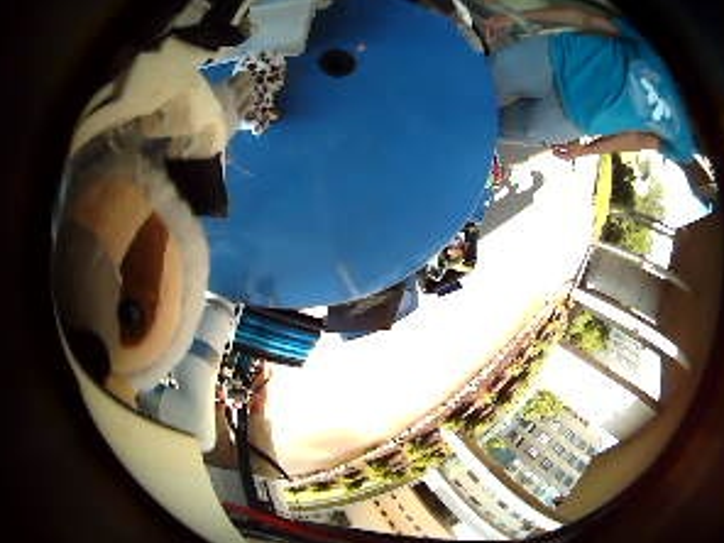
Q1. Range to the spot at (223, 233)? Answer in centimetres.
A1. 31 centimetres.

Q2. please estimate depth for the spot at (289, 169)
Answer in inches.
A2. 12 inches.

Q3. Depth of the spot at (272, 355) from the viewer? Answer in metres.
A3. 0.51 metres.

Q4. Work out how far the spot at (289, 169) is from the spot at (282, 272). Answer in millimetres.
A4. 204 millimetres.

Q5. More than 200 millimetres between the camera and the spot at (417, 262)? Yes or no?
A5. Yes.

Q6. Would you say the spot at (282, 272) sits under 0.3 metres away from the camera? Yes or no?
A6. No.

